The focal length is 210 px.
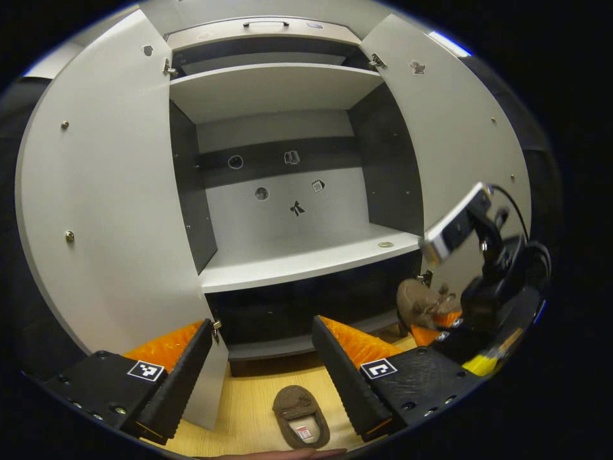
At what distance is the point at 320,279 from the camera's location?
1.956ft

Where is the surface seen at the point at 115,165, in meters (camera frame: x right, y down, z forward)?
(-0.181, -0.075, 0.124)

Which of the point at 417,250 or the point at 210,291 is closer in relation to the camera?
the point at 210,291

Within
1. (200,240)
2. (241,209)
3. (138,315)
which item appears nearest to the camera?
(138,315)

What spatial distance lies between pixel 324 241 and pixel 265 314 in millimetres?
280

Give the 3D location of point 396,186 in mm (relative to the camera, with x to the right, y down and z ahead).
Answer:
(239, -127, 490)

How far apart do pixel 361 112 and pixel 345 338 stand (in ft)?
2.144

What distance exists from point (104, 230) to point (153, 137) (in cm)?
19.5

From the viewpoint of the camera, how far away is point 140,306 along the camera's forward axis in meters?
0.136

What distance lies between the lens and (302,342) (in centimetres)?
40.7

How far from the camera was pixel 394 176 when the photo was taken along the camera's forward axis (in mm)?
486

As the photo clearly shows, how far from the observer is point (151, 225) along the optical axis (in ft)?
0.636

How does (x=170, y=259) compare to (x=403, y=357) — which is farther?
(x=170, y=259)

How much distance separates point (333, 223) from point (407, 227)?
238 mm

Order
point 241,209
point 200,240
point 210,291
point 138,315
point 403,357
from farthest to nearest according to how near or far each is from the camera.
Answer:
point 241,209 > point 200,240 > point 210,291 > point 138,315 > point 403,357

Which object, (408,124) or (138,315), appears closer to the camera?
(138,315)

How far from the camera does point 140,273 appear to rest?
0.496 feet

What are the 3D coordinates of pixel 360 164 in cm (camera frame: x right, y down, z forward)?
(18.6, -24.3, 63.3)

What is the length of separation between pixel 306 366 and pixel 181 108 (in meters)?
0.837

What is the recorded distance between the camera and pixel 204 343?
111 millimetres

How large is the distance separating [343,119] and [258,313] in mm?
748

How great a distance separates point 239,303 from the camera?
55.5 centimetres

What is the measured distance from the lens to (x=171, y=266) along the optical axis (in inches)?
8.91
